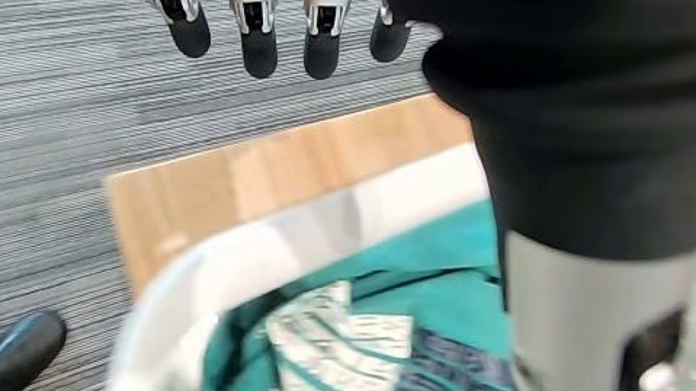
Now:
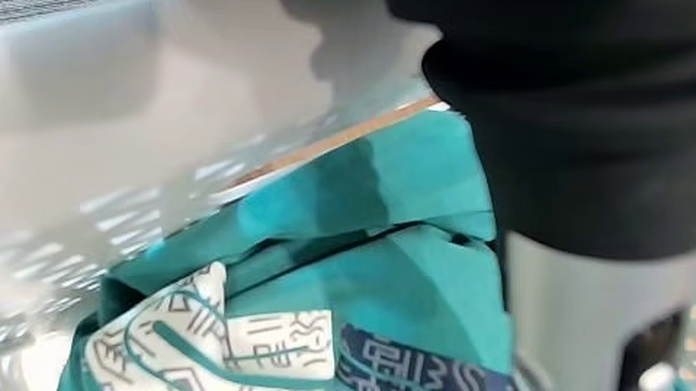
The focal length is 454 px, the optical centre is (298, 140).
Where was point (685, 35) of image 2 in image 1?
on the gripper
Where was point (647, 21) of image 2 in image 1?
on the gripper
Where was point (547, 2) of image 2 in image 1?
on the gripper
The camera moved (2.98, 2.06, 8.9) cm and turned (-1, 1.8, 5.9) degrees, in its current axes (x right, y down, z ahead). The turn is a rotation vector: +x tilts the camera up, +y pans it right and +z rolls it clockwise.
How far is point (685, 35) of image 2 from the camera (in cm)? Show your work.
Same point in image 1: it moves with the camera, so can't triangulate
Estimated depth ≈ 4.0 cm
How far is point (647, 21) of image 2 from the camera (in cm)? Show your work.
Same point in image 1: it moves with the camera, so can't triangulate
Estimated depth ≈ 4.1 cm
